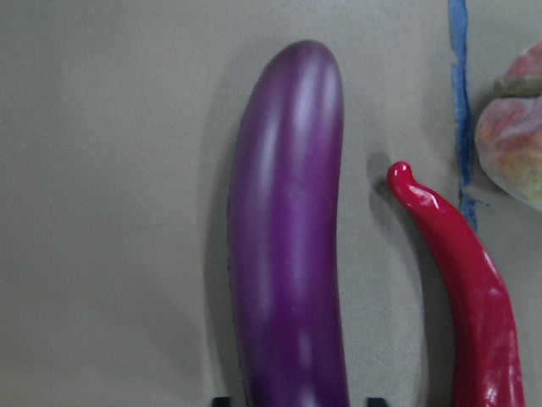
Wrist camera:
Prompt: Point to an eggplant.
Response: (x=289, y=237)

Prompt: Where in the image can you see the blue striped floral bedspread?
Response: There isn't a blue striped floral bedspread in this view.

